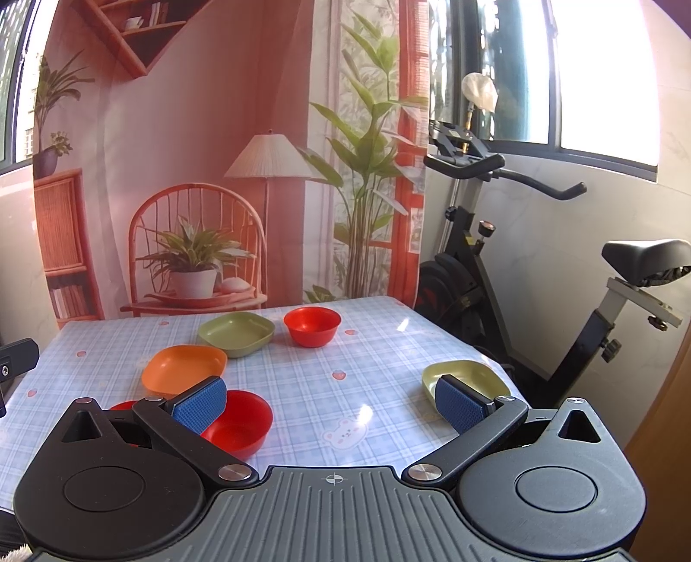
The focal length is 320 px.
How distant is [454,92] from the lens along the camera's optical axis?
1.27m

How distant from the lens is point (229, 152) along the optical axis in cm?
76.7

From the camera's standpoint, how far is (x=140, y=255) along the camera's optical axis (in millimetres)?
806

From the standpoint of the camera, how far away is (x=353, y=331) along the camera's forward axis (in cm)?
71.8

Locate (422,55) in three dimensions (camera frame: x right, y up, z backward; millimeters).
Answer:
(290, 781, -777)

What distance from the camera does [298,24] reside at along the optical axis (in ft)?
2.14

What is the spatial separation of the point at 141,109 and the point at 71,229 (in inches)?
15.55

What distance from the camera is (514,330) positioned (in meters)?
1.10

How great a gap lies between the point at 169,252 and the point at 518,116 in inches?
59.66

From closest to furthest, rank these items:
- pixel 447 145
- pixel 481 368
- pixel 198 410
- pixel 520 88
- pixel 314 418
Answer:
1. pixel 198 410
2. pixel 314 418
3. pixel 481 368
4. pixel 447 145
5. pixel 520 88

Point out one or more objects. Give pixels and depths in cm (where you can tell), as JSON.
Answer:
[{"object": "yellow-green plate", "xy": [464, 376]}, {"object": "table", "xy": [367, 372], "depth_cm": 57.8}, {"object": "exercise bike", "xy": [480, 288], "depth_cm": 92.5}]

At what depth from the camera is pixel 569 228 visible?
0.83 metres

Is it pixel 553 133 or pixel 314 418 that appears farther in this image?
pixel 553 133

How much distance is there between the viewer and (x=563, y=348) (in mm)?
884

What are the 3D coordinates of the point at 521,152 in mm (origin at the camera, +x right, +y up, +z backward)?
(796, 625, -1075)

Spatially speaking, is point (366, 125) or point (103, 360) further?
point (366, 125)

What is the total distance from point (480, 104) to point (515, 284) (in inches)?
31.88

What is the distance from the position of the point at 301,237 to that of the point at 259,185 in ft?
0.65
